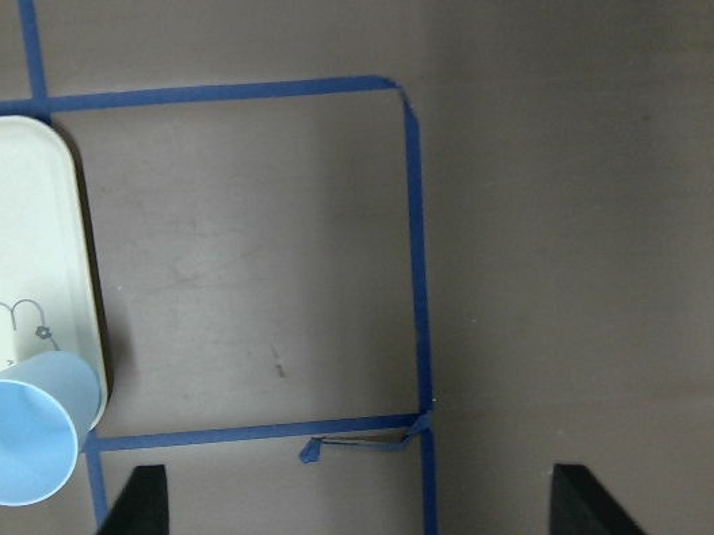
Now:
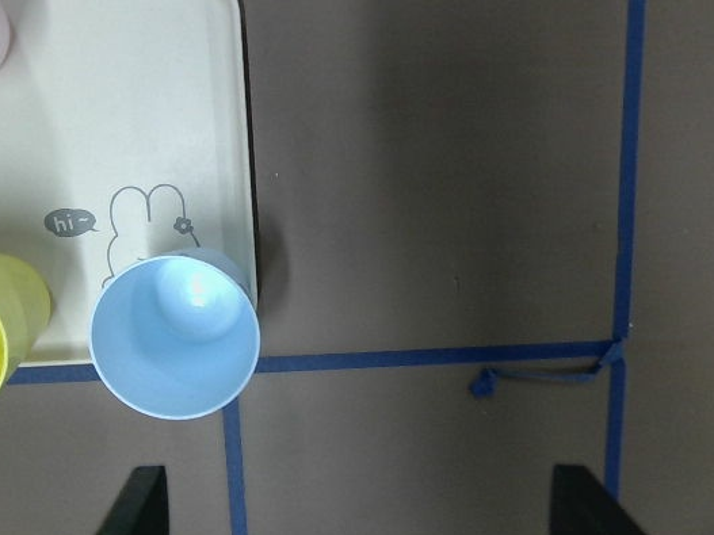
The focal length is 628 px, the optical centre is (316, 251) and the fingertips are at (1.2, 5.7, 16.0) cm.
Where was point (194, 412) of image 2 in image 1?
[34, 498]
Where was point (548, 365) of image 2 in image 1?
[366, 435]
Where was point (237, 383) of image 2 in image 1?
[65, 473]
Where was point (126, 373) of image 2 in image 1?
out of view
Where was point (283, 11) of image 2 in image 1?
[114, 157]
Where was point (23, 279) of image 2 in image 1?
out of view
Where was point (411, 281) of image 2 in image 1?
[243, 369]
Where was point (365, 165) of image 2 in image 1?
[195, 277]
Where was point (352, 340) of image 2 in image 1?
[197, 420]
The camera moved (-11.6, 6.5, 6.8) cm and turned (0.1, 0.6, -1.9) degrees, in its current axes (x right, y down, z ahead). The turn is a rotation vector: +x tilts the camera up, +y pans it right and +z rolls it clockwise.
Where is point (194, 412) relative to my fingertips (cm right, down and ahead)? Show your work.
In image 1: (34, 498)
Lens distortion: small
With the camera's turn undone = (34, 498) rotated by (-0.1, -0.6, 1.9) degrees = (18, 491)
Shift in x = 18 − 194 = -176 px
Pixels from centre = 18 − 316 = -298 px
Depth = (focal length × move right − pixels from centre × move ahead) / shift = (628 × (-11.6) − (-298) × 6.8) / (-176) = (-7284.8 − (-2026.4)) / (-176) = -5258.4 / (-176) = 29.9 cm
Right of the camera = (x − centre x) × depth / focal length = (194 − 316) × 29.9 / 628 = -5.8 cm
Down from the camera = (y − centre y) × depth / focal length = (412 − 251) × 29.9 / 628 = 7.7 cm
From the fingertips = (right, down, depth) − fingertips = (-5.8, 7.7, 29.9) − (1.2, 5.7, 16.0) = (-7.0, 2.0, 13.9) cm
Between the fingers? no
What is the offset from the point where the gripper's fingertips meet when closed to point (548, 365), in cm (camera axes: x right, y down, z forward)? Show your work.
In image 1: (366, 435)
Lens distortion: small
With the camera's turn undone = (366, 435) rotated by (-0.1, -0.6, 1.9) degrees = (353, 438)
Shift in x = 353 − 548 = -195 px
Pixels from centre = 353 − 316 = 37 px
Depth = (focal length × move right − pixels from centre × move ahead) / shift = (628 × (-11.6) − 37 × 6.8) / (-195) = (-7284.8 − 251.6) / (-195) = -7536.4 / (-195) = 38.6 cm
Right of the camera = (x − centre x) × depth / focal length = (548 − 316) × 38.6 / 628 = 14.3 cm
Down from the camera = (y − centre y) × depth / focal length = (365 − 251) × 38.6 / 628 = 7.0 cm
From the fingertips = (right, down, depth) − fingertips = (14.3, 7.0, 38.6) − (1.2, 5.7, 16.0) = (13.1, 1.3, 22.6) cm
Between the fingers? no
